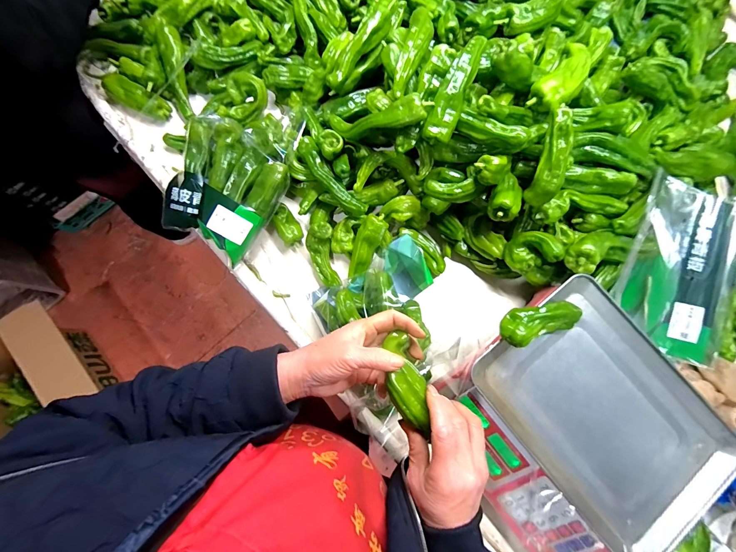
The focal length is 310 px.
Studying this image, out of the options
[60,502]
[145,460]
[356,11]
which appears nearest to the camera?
[60,502]

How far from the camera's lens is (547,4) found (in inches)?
17.96

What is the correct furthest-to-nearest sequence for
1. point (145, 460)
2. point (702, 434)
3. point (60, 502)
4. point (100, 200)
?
point (100, 200) → point (702, 434) → point (145, 460) → point (60, 502)

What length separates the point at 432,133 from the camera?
0.438m

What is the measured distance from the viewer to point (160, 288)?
1357 millimetres

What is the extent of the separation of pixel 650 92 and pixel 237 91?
73.3 centimetres

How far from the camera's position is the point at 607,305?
1.482 ft

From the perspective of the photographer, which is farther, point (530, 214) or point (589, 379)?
point (530, 214)

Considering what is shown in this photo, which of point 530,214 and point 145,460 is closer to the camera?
point 145,460

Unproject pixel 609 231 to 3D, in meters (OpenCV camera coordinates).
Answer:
(0.380, -0.070, 0.489)

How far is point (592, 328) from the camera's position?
17.92 inches

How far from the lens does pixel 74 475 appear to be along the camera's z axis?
0.657ft

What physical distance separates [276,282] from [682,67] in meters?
0.833

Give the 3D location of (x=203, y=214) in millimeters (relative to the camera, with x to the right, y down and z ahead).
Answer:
(-259, -97, 490)

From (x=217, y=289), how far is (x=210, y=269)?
0.100 m

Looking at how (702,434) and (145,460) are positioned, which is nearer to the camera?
(145,460)

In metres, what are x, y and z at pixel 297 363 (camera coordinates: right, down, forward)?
(-0.076, 0.093, 0.332)

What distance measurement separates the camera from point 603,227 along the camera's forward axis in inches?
19.42

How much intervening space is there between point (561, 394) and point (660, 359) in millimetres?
151

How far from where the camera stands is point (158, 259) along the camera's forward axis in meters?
1.371

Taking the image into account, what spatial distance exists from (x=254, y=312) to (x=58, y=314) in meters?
0.867

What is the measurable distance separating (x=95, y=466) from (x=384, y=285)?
360 millimetres

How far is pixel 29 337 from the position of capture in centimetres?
107.1
